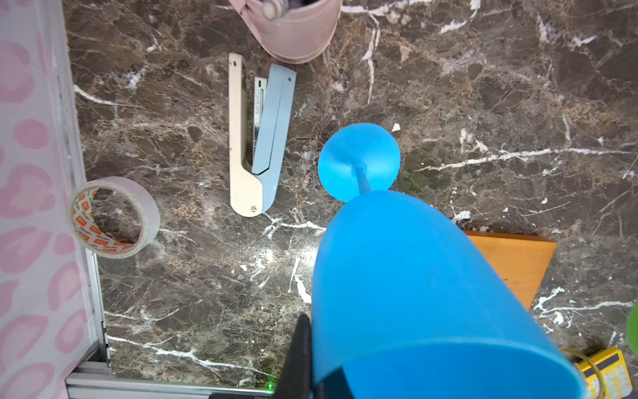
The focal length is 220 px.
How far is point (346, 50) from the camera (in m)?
0.24
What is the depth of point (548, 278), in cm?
33.4
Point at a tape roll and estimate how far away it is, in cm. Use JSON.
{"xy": [107, 247], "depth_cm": 27.6}
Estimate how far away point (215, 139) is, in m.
0.26
